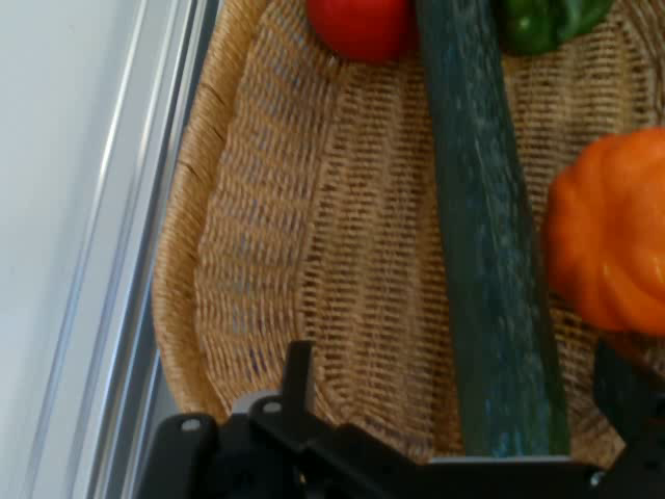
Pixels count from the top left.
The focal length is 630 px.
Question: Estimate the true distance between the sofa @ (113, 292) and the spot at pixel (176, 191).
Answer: Can't see any sofa.

Question: Can the camera see the basket right now?
Answer: Yes.

Question: How far is the red tomato @ (358, 25) from me, looking through this camera?
Answer: About 0.321 m.

Question: Point to a cucumber.
Answer: (488, 261)

Question: Find a green pepper and give the pixel.
Answer: (540, 21)

